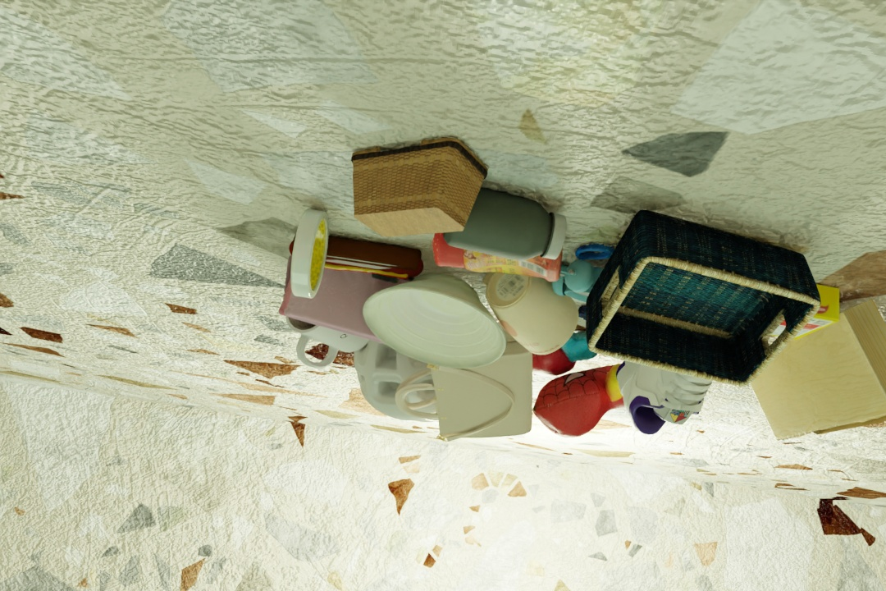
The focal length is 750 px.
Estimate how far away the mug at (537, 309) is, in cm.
91.0
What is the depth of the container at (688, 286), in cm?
74.9
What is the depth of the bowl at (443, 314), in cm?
91.9
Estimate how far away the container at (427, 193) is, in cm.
65.8
